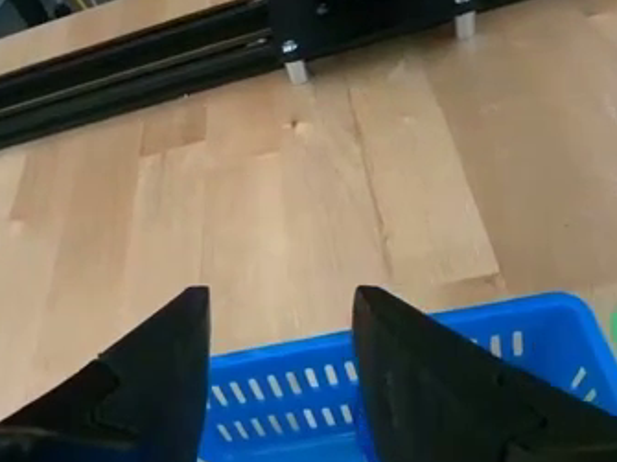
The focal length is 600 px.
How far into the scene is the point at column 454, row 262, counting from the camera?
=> approx. 280 millimetres
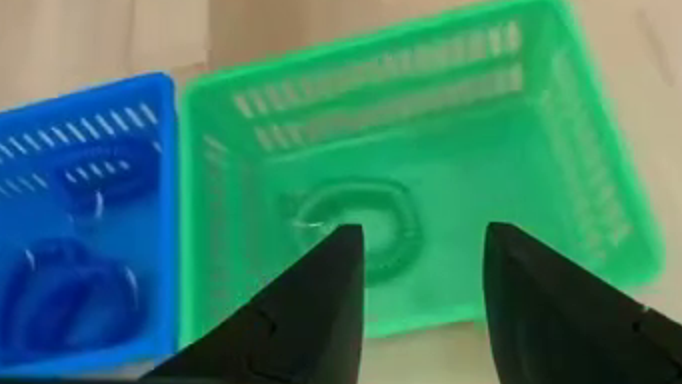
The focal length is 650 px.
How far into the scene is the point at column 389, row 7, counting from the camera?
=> approx. 319 millimetres
